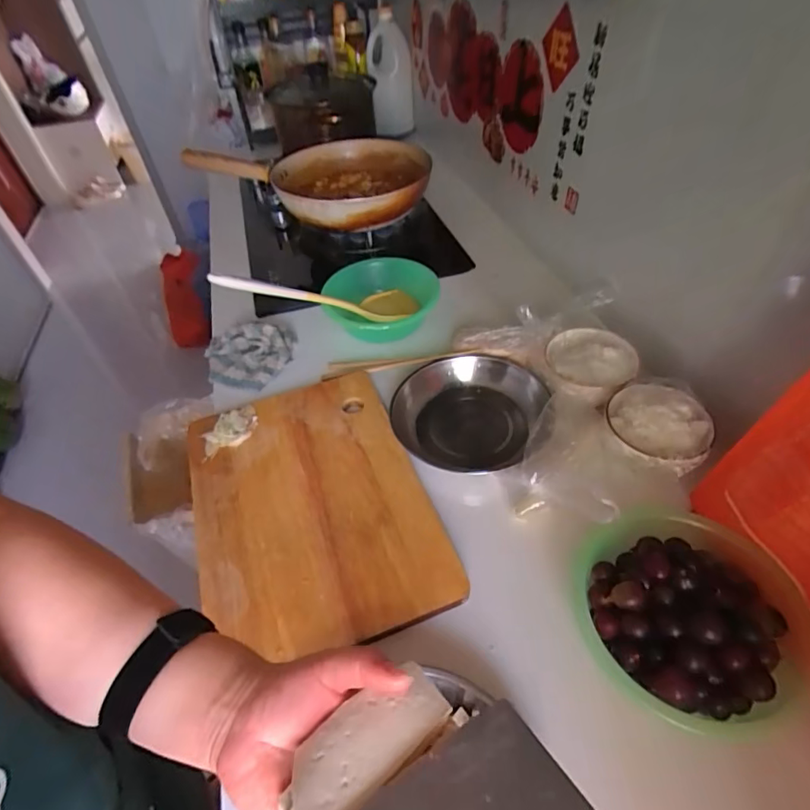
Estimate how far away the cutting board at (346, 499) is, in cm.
55.1
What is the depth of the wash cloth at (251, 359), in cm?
73.4
